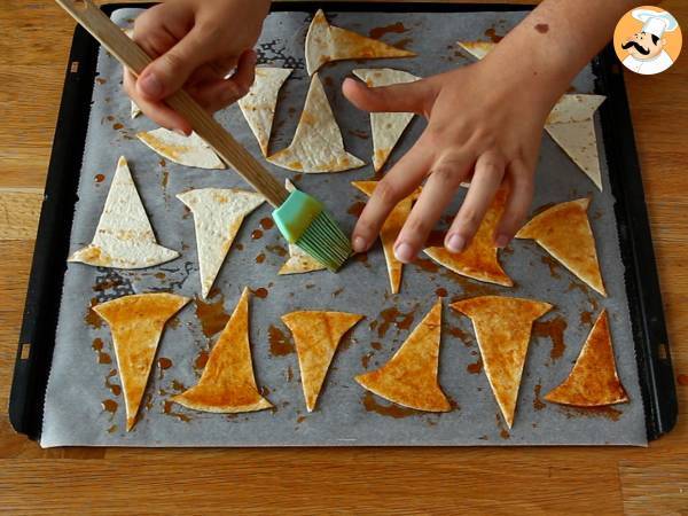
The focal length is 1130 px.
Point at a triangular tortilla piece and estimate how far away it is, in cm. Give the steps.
Position in the image: (137, 339)
Edge pixels: (126, 430), (143, 294)
Span in pixels = √((143 − 126)² + (430 − 294)²) = 137 px
Physical span ≈ 9.0 cm
Distance = focal length × physical span ÷ span in pixels = 1130 × 9.0 ÷ 137 = 74.2 cm
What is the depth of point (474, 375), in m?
0.729
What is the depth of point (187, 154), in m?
0.794
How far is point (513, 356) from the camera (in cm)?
73.2
